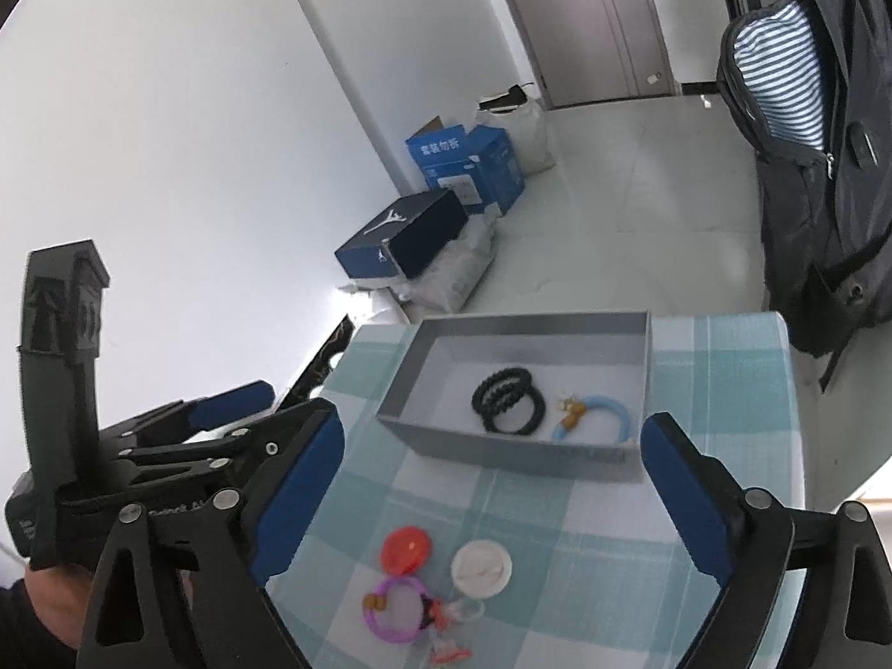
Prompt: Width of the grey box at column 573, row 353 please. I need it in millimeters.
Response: approximately 113 mm

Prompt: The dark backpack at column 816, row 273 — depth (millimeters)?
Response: approximately 295 mm

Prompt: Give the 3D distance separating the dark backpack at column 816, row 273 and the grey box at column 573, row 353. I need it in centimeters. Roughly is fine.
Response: approximately 27 cm

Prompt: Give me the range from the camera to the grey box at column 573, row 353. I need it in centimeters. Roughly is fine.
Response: approximately 30 cm

